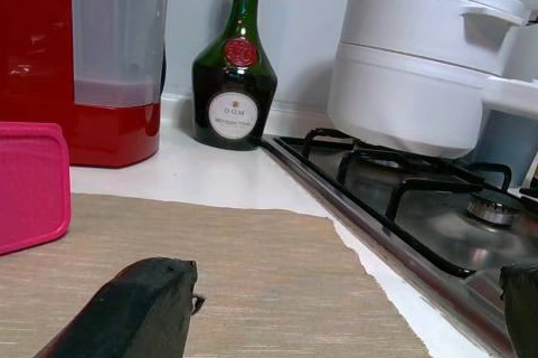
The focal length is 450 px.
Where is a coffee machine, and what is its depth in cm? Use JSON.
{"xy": [65, 39], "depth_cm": 34.7}
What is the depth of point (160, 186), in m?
0.389
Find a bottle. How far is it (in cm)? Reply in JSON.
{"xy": [234, 81], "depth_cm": 51.7}
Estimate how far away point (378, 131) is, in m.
0.485
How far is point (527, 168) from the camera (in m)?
0.671
